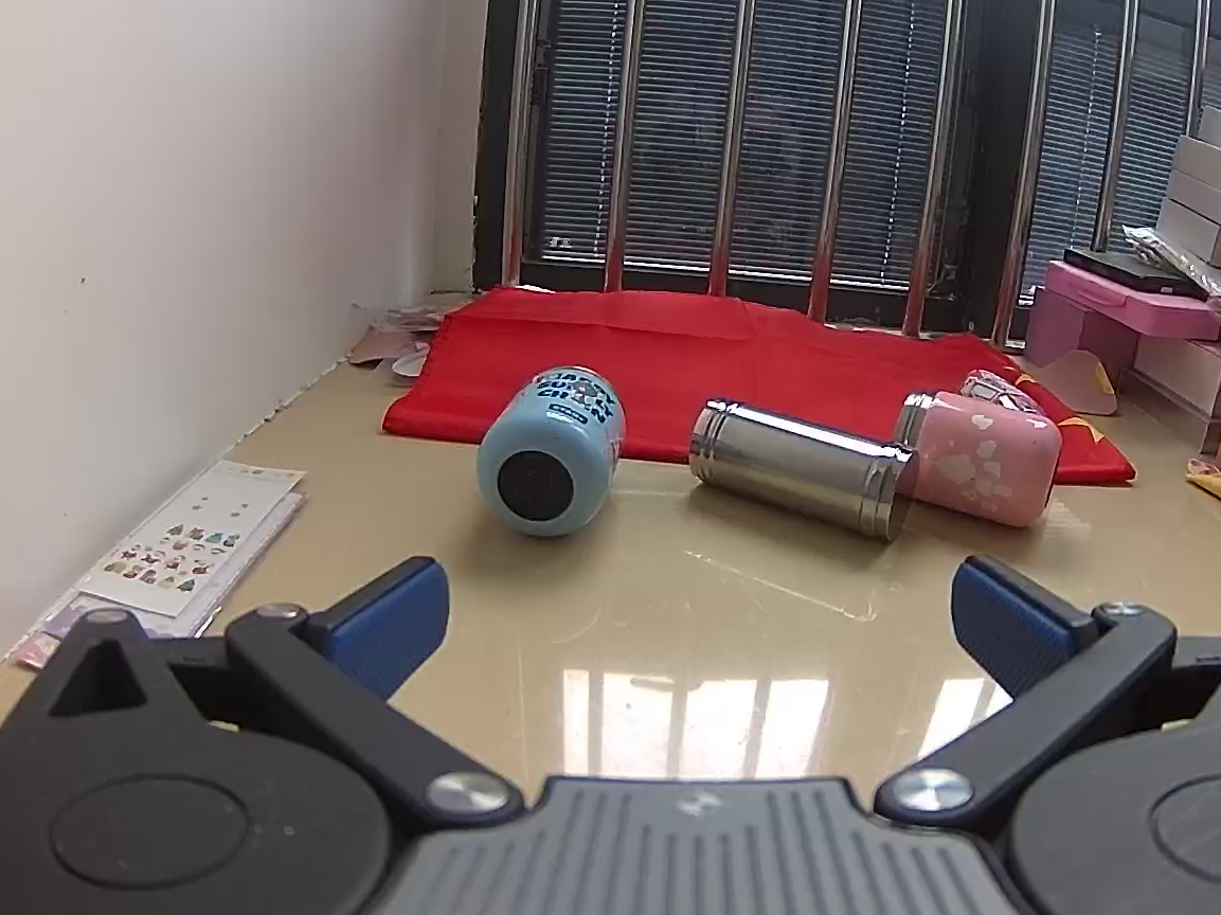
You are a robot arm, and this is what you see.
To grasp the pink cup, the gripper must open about 81 mm.
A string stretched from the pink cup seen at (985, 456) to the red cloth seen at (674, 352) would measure 332 mm.
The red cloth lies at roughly 758 mm from the camera.
